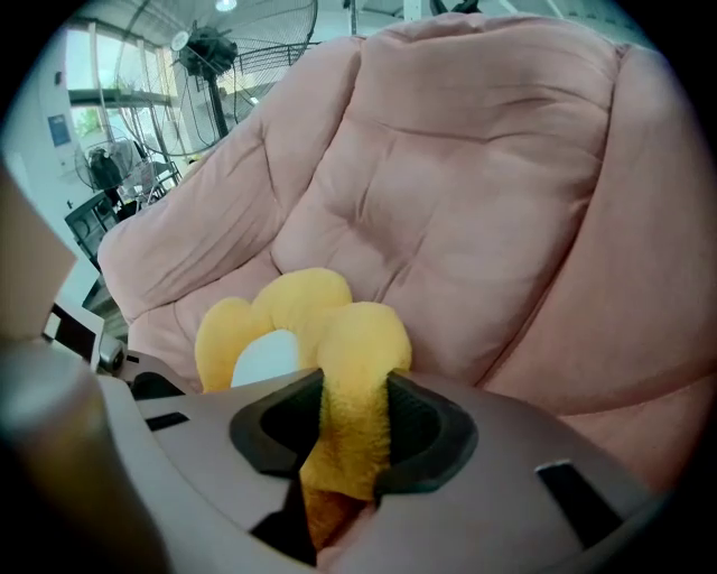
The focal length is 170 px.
Query: Which is closer: point (217, 287), point (466, 249)?
Result: point (466, 249)
Query: Which is at less depth: point (486, 349) or the pink lounger at (471, 202)?
Result: point (486, 349)
Query: what is distance of point (357, 237) to the camera
I need it in mm.
Result: 226
Query: How far away does point (462, 174) sit from the point where this was shot (mm)?
Result: 122
